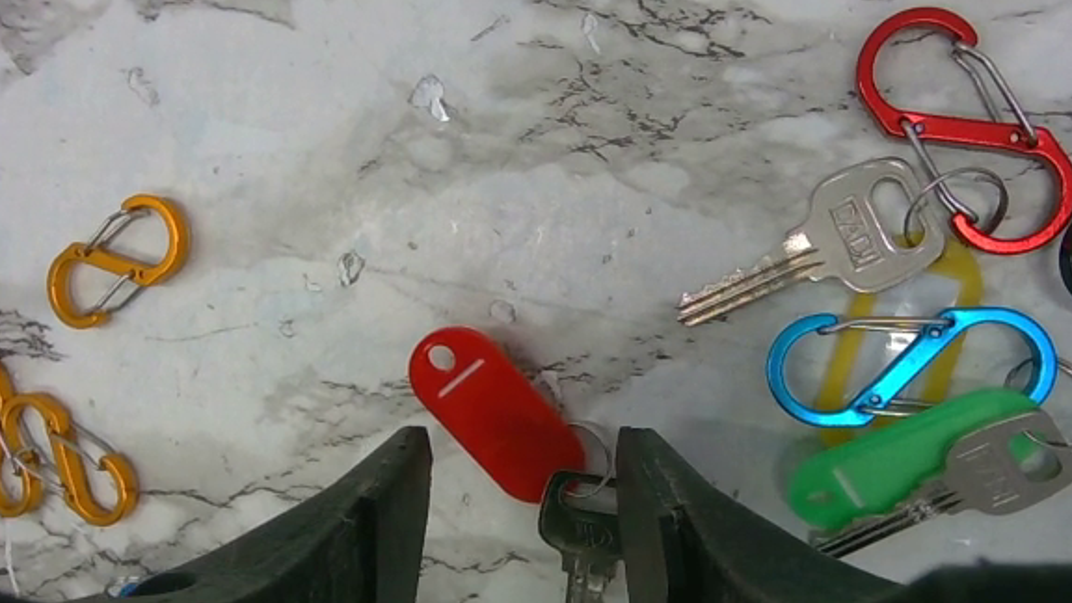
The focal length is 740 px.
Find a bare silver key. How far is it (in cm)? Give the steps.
Position in the image: (844, 242)
Endpoints: (681, 321), (881, 221)
Size in pixels = sqrt((881 - 681)^2 + (321 - 221)^2) = 224 px
Physical size ≈ 4.4 cm
Depth = focal length * physical size / size in pixels = 740 * 4.4 / 224 = 14.5 cm
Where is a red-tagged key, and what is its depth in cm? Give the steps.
Position in the image: (464, 378)
Endpoints: (427, 338), (550, 475)
Size in pixels = sqrt((550 - 427)^2 + (475 - 338)^2) = 184 px
Physical size ≈ 4.2 cm
Depth = focal length * physical size / size in pixels = 740 * 4.2 / 184 = 16.9 cm
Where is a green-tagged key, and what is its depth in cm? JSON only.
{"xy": [860, 477], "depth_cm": 14.4}
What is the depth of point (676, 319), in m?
0.160
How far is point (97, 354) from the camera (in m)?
0.209
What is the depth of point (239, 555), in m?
0.083
